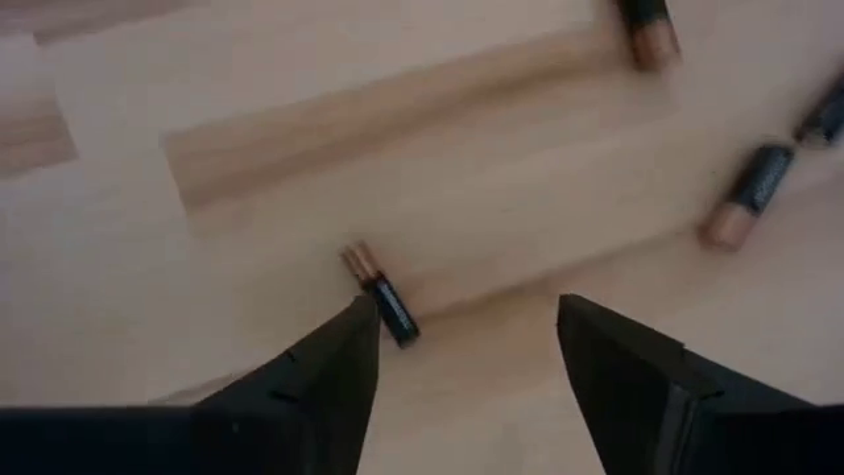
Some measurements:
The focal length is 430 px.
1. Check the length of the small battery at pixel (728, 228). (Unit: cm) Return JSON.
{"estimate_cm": 5.0}
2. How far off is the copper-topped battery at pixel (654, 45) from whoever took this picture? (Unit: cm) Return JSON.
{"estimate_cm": 17.0}
